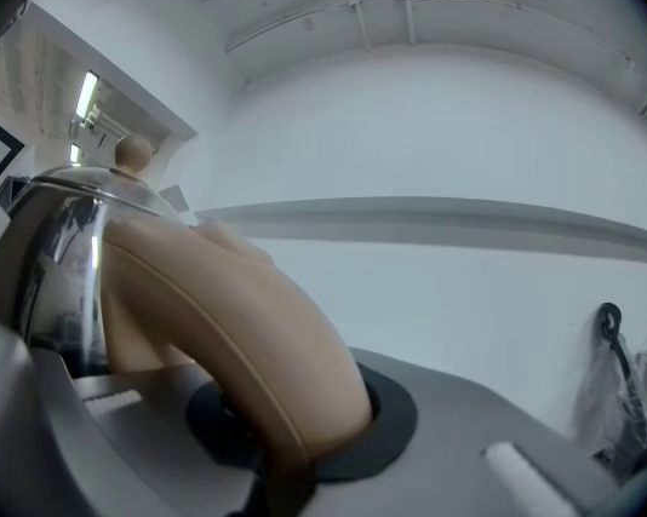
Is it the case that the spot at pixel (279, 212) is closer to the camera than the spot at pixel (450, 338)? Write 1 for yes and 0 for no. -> 0
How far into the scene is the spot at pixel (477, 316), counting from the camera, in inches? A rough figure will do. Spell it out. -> twenty-five inches
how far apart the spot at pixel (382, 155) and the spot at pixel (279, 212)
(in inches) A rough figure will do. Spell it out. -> twenty-four inches
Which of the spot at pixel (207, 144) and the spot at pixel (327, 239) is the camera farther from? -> the spot at pixel (207, 144)
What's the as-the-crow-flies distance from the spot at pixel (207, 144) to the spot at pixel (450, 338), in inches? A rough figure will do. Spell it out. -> seventy-seven inches
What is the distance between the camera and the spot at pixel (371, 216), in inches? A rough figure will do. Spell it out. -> thirty-four inches
